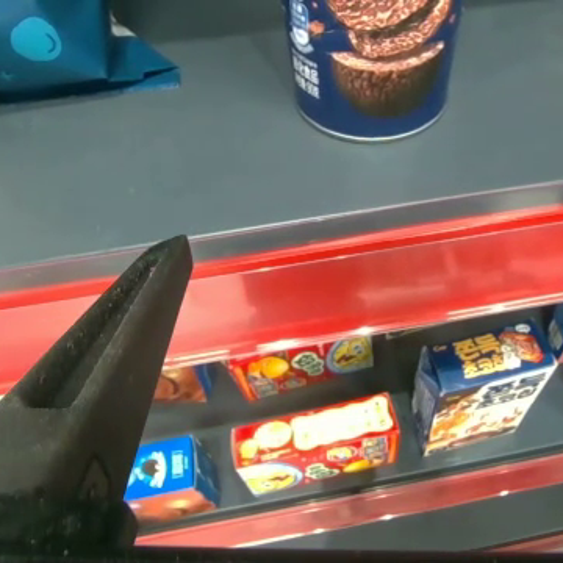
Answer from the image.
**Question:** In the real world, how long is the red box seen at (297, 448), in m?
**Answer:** 0.148 m.

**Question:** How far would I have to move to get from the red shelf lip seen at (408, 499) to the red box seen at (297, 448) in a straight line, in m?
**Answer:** 0.144 m.

